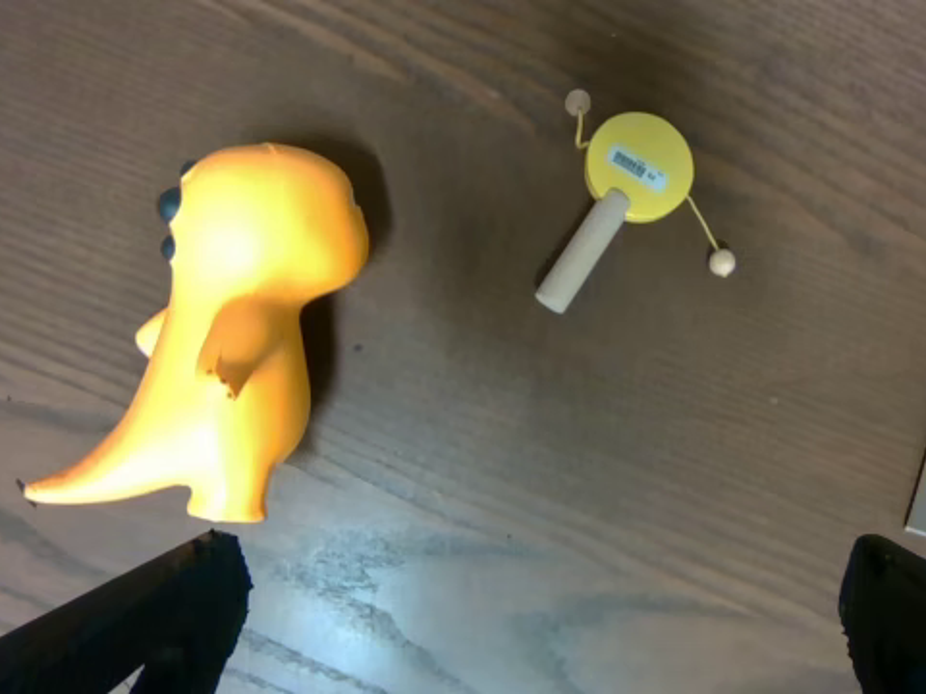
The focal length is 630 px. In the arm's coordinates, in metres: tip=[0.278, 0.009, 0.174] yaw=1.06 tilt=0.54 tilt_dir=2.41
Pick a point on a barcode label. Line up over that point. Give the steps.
Barcode label: pixel (622, 157)
Spot straight below the gripper: (480, 452)
Gap right in the picture ≈ 0.061 m
Gap up in the picture ≈ 0.132 m
Picture right, in the arm's axes = (cos(yaw), sin(yaw)) = (cos(1.06), sin(1.06)) = (0.489, 0.872)
Picture up, in the arm's axes = (-sin(yaw), cos(yaw)) = (-0.872, 0.489)
Move = gap right * picture right + gap up * picture up = 0.061 * (0.489, 0.872) + 0.132 * (-0.872, 0.489) = (-0.085, 0.118) m
New position = tip + move = (0.278, 0.009) + (-0.085, 0.118) = (0.193, 0.127) m
Distance to move = sqrt((-0.085)^2 + 0.118^2) = 0.145 m
Already lined up (within 0.02 m)? 0.145 >= 0.02, so no
